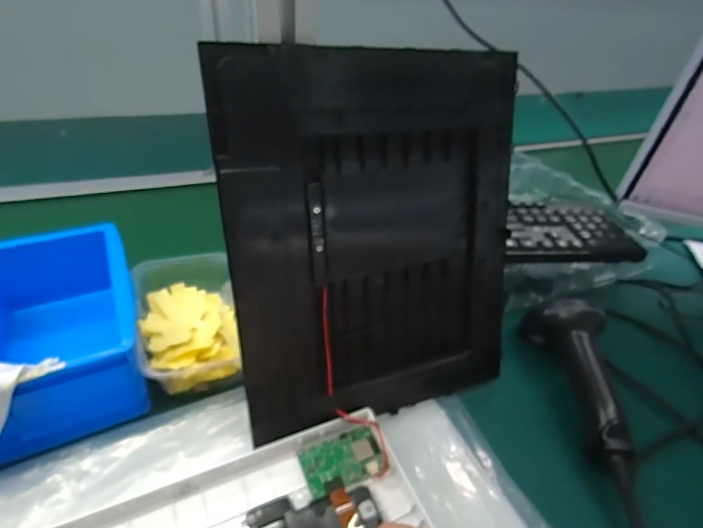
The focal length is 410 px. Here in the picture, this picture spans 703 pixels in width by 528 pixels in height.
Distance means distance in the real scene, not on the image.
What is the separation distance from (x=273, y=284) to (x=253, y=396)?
9.0cm

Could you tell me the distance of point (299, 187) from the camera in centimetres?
28.0

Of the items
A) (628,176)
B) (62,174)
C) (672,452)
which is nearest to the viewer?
(672,452)

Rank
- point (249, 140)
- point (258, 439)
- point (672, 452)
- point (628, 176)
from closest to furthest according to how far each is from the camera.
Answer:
point (249, 140) → point (258, 439) → point (672, 452) → point (628, 176)

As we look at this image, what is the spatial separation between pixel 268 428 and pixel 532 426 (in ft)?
0.770

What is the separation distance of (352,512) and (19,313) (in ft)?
1.313

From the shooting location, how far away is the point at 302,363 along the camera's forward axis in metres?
0.319

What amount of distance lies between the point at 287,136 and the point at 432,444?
27.3cm

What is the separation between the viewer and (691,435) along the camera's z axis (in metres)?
0.377

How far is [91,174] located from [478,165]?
1.164 metres

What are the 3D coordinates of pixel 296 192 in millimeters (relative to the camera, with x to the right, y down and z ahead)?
(-38, -49, 279)

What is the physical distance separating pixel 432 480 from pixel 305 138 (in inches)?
10.86

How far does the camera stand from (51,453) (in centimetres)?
30.4

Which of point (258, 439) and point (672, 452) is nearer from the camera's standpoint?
point (258, 439)

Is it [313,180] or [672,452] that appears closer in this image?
[313,180]

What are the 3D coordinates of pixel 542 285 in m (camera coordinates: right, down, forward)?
(0.242, 0.027, 0.523)

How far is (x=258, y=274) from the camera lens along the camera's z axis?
0.942 ft

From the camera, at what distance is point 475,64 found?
317mm

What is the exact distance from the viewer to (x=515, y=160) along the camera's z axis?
0.730 m

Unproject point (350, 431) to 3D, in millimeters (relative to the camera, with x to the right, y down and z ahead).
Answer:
(-2, 140, 344)

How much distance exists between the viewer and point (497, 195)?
1.181ft

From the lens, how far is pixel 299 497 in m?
0.303

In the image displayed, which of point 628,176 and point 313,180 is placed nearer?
point 313,180
